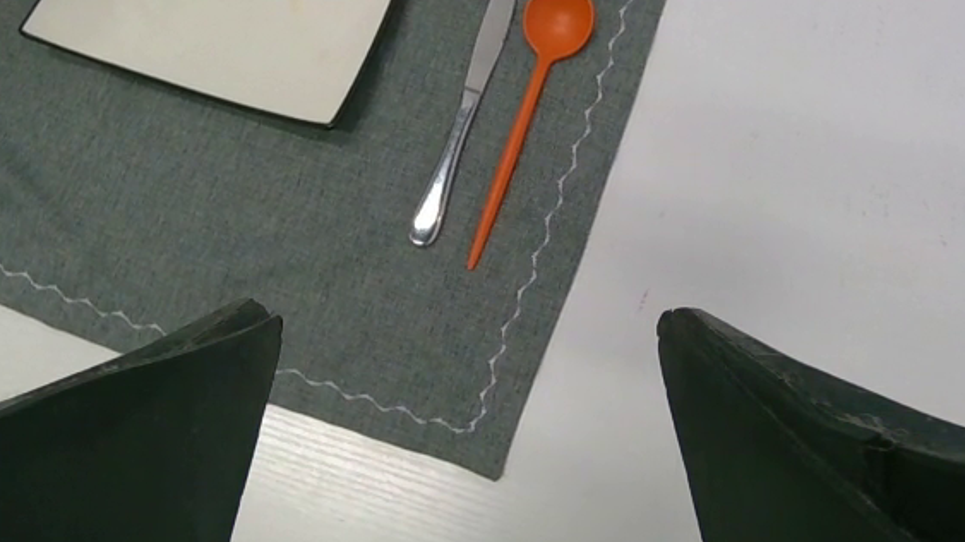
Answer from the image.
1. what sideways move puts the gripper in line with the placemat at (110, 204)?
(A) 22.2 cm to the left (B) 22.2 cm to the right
(A) 22.2 cm to the left
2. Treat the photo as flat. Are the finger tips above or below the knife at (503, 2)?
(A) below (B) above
(A) below
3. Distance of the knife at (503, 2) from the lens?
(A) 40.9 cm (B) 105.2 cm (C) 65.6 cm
(A) 40.9 cm
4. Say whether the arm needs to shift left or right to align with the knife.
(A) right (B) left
(A) right
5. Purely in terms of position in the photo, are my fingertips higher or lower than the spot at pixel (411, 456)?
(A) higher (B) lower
(A) higher
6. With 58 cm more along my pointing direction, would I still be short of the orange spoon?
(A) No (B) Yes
(A) No
